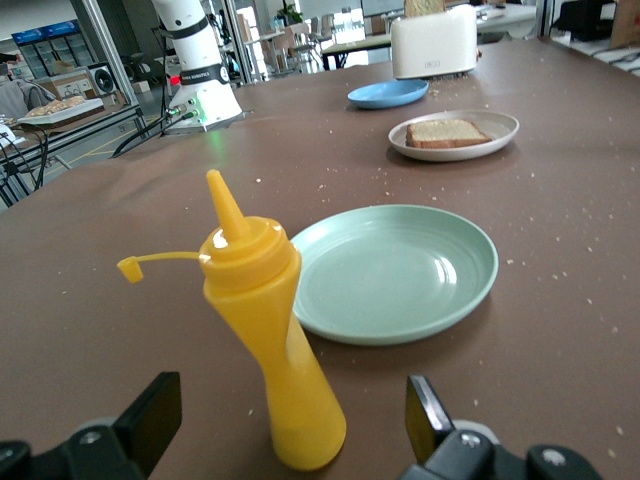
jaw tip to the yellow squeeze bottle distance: 6 cm
